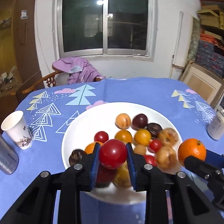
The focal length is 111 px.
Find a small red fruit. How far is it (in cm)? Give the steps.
Pixel: (113, 153)
Edge pixels: (101, 146), (125, 160)
Apparent size = √((125 − 101)² + (160 − 146)²) = 28 px
Real size ≈ 2.7 cm
Distance from the camera = focal length × real size ÷ apparent size = 111 × 2.7 ÷ 28 = 10.7 cm
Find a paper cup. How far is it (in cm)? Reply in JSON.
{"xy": [18, 129], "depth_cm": 18.3}
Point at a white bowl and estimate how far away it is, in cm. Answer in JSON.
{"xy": [78, 129], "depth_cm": 24.9}
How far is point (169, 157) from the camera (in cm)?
17.0
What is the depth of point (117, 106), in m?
0.305
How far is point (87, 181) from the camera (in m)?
0.067
